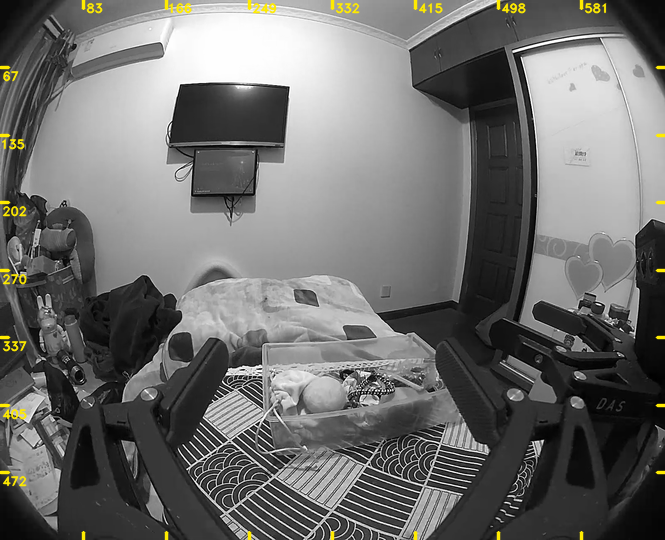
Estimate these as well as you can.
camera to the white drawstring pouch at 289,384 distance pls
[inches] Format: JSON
{"answer_in": 10.4}
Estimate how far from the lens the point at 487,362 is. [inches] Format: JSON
{"answer_in": 55.4}
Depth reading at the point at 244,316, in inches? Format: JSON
{"answer_in": 29.1}
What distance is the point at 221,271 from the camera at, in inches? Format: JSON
{"answer_in": 58.5}
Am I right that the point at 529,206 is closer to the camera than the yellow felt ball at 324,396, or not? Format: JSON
{"answer": false}
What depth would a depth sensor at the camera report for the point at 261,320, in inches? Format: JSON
{"answer_in": 28.8}
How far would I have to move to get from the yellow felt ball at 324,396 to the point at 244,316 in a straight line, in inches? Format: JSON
{"answer_in": 21.7}
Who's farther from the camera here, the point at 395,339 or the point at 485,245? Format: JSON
{"answer": "point at 485,245"}
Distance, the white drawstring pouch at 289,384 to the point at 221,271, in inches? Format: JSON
{"answer_in": 54.5}
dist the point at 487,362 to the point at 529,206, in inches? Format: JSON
{"answer_in": 40.7}
